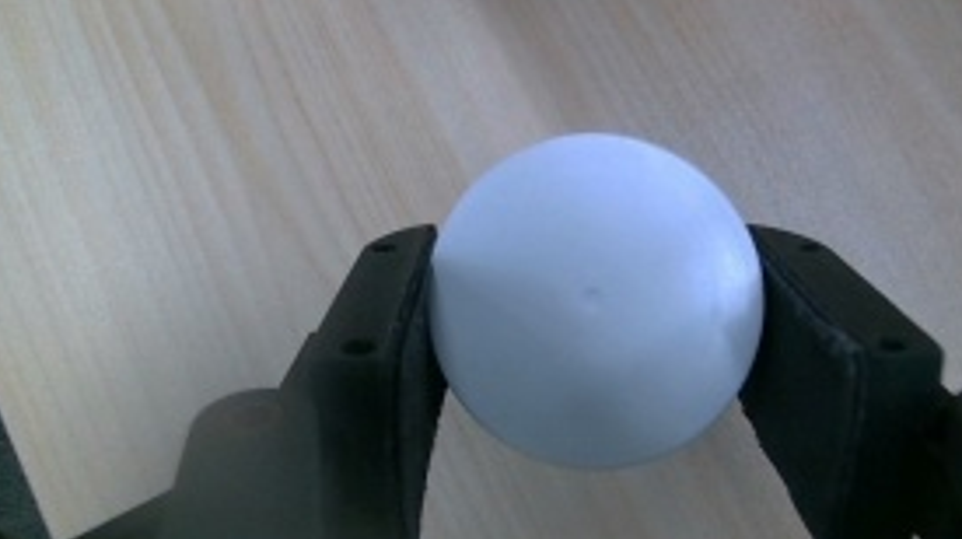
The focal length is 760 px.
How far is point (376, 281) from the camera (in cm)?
9.0
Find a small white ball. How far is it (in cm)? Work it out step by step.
Pixel: (596, 302)
Edges: (596, 134), (596, 467)
Span in pixels = 467 - 134 = 333 px
Actual span: about 3.9 cm
Depth = focal length * actual span / span in pixels = 760 * 3.9 / 333 = 8.9 cm
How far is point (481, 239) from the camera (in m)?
0.09
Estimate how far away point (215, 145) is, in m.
0.16
